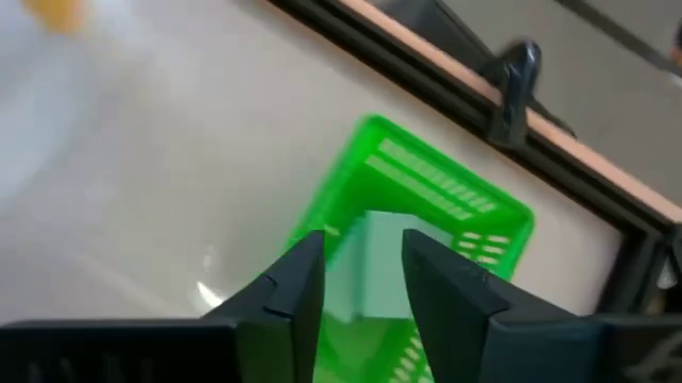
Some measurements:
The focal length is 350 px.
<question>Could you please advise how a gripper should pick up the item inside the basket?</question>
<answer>Line the jaws up with two opposite sides of the item, keep clear of the basket walls, and close gently.</answer>
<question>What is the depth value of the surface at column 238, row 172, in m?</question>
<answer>I'd say 0.238 metres.</answer>
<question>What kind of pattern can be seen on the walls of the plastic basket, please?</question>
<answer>Rows of slotted holes</answer>
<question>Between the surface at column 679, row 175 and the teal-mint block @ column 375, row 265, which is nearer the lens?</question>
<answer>The teal-mint block @ column 375, row 265.</answer>
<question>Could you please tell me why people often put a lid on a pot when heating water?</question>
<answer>A lid traps heat and steam, so the water boils sooner and uses less energy.</answer>
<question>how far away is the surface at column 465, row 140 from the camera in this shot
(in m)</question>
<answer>The depth is 0.269 metres.</answer>
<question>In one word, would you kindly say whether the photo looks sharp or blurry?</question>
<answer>Blurry</answer>
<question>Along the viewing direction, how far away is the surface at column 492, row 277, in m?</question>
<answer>The surface at column 492, row 277 sits about 0.073 metres away.</answer>
